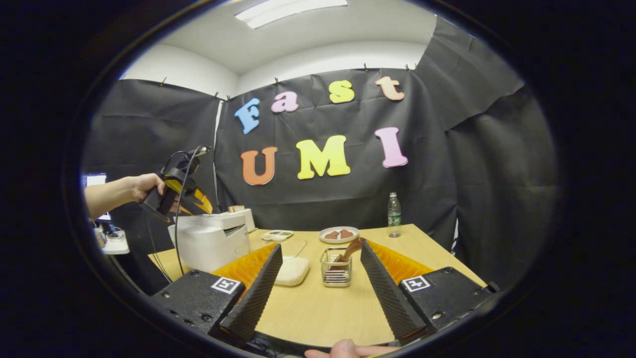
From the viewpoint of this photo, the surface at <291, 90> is 116.2 cm away.
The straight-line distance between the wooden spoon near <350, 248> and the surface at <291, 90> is 140.2 cm.
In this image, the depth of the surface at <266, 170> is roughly 112.3 cm.
